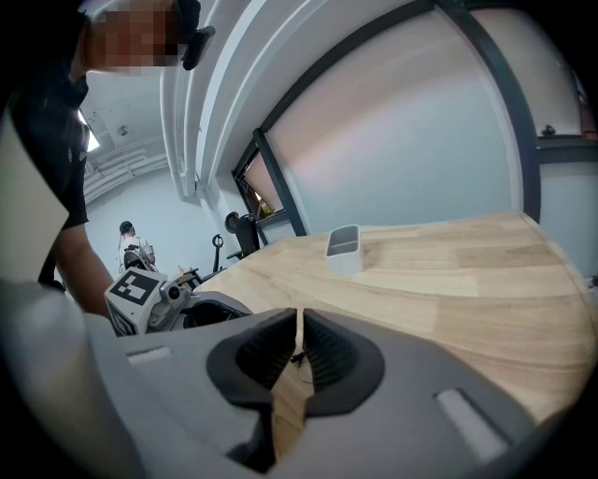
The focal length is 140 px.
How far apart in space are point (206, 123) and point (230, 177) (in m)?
0.921

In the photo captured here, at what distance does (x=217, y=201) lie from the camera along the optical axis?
82.77 inches

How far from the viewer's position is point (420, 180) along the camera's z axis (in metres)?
0.607

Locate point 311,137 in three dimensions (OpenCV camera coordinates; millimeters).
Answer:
(88, -762, 933)

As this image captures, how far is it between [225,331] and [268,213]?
2.029 meters

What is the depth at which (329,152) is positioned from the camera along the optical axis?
2.966ft

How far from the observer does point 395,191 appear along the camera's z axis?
0.733 metres

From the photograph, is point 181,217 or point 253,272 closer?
point 253,272

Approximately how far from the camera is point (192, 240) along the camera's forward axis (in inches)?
85.93

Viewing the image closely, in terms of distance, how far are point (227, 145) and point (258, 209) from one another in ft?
3.278

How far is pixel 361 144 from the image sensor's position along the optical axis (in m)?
0.737

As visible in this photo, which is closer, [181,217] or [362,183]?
[362,183]

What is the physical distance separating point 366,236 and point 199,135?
168.5 centimetres

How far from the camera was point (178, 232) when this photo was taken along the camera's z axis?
205.9cm

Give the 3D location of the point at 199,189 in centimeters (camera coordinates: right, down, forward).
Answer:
(-177.2, -86.4, 210.0)

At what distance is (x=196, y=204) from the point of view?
7.402ft

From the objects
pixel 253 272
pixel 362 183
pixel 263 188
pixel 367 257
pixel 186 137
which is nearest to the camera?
pixel 367 257
